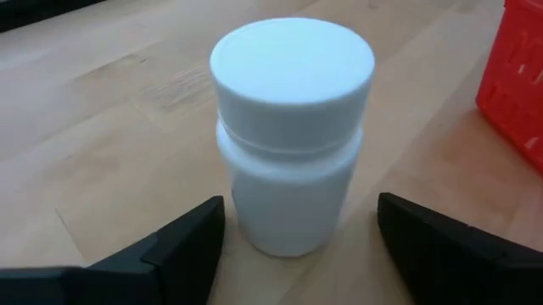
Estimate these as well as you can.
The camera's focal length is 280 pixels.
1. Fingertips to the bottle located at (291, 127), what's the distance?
6.1 cm.
